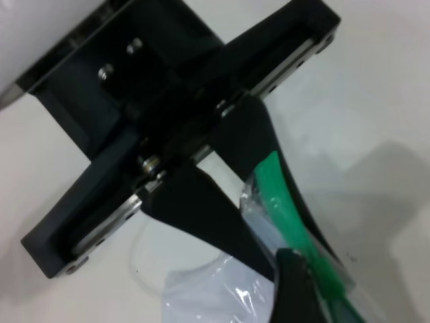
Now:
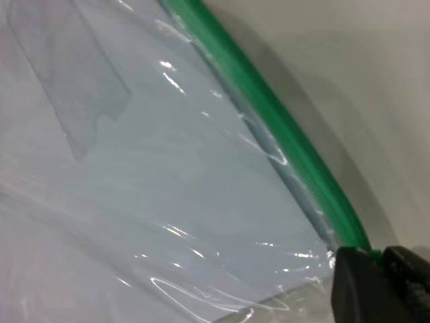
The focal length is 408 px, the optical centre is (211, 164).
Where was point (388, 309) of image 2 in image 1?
on the gripper
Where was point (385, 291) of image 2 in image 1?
on the gripper
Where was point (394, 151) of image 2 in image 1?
out of view
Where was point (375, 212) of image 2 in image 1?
out of view
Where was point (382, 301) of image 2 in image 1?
on the gripper
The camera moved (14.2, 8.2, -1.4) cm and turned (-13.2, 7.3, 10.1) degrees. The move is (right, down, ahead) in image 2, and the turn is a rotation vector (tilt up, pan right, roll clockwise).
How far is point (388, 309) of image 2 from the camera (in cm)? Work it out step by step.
Same point in image 1: it moves with the camera, so can't triangulate
Depth ≈ 9.1 cm
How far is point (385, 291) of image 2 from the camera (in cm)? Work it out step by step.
Same point in image 1: it moves with the camera, so can't triangulate
Depth ≈ 9.8 cm
